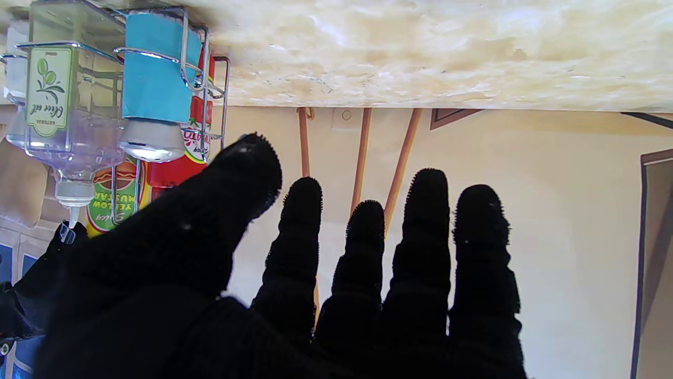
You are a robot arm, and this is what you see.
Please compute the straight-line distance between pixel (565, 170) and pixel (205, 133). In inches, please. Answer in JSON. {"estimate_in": 14.9}
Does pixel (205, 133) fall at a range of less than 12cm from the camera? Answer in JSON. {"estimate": false}
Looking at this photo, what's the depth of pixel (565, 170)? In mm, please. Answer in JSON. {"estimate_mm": 326}
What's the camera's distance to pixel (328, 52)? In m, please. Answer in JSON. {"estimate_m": 0.226}
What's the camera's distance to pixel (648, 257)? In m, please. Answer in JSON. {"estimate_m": 0.296}
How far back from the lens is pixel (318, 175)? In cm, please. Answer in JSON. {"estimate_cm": 43.2}
